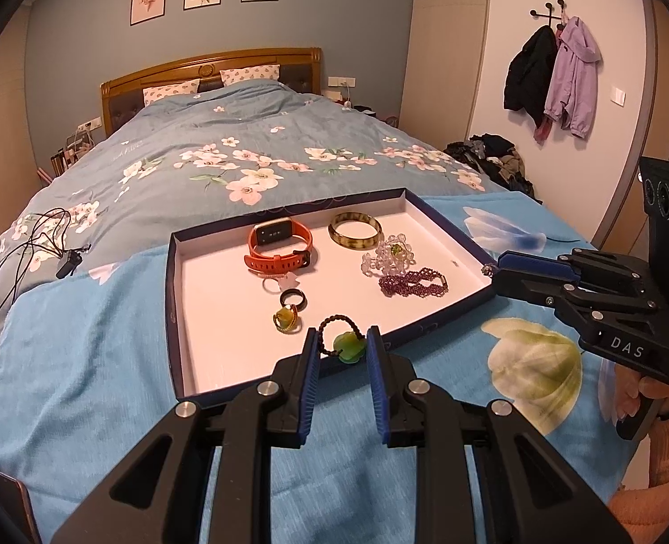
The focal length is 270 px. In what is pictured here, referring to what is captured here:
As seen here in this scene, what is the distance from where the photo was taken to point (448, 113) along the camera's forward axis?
70.20 inches

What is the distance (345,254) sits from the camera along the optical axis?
0.286 m

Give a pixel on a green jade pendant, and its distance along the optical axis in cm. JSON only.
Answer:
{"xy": [350, 348], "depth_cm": 12.3}

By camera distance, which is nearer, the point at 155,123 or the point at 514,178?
the point at 155,123

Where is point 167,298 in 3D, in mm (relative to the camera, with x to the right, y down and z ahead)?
(-132, 22, 188)

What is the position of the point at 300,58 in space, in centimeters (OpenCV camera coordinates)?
(-27.8, -165.1, 164.3)

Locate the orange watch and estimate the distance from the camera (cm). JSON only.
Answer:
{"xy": [280, 245], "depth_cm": 29.0}

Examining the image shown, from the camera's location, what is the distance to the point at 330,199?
31.5 cm

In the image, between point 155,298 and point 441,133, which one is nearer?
point 155,298

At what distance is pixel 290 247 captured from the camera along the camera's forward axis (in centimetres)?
28.8

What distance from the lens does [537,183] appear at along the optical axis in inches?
50.31

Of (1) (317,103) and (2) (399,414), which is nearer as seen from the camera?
(2) (399,414)

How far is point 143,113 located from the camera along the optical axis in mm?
1239

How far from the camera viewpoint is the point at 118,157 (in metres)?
0.716

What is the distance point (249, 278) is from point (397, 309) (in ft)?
0.457

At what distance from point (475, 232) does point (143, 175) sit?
2.372 ft

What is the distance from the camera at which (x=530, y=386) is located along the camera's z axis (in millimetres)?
174

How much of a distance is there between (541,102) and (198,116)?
1810mm

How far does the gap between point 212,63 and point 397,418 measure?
89.37 inches
